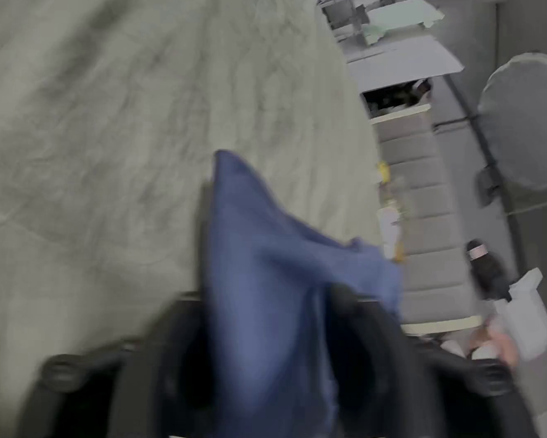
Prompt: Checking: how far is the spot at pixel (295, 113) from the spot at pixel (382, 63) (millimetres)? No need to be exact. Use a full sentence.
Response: The distance from the spot at pixel (295, 113) to the spot at pixel (382, 63) is 3420 millimeters.

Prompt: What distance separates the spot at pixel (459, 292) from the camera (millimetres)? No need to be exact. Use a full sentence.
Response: From the look of it, the spot at pixel (459, 292) is 780 millimeters from the camera.

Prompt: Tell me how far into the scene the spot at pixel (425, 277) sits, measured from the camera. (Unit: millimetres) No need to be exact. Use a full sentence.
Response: The distance between the camera and the spot at pixel (425, 277) comes out to 879 millimeters.

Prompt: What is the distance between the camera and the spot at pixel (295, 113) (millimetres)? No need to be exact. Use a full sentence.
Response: From the lens, the spot at pixel (295, 113) is about 205 millimeters away.

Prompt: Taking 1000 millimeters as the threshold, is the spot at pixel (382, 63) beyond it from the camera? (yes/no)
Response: Yes

